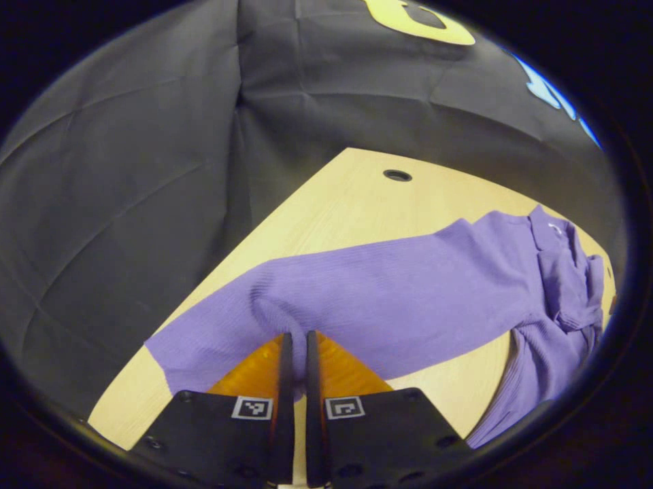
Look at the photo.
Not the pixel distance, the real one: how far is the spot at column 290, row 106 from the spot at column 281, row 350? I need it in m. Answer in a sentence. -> The 3D distance between the spot at column 290, row 106 and the spot at column 281, row 350 comes to 0.72 meters.
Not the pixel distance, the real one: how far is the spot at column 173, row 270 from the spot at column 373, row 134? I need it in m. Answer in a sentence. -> The 3D distance between the spot at column 173, row 270 and the spot at column 373, row 134 comes to 0.73 meters.
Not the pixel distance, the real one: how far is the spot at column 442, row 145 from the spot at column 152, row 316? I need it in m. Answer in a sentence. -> The 3D distance between the spot at column 442, row 145 and the spot at column 152, row 316 comes to 0.98 meters.
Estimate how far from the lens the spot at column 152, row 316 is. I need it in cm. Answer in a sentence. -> The camera is separated from the spot at column 152, row 316 by 46 centimeters.
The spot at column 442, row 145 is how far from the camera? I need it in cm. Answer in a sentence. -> The z-distance from the camera to the spot at column 442, row 145 is 44 centimeters.
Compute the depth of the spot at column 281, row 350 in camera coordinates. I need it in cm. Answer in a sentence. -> The range from the camera to the spot at column 281, row 350 is 11 centimeters.
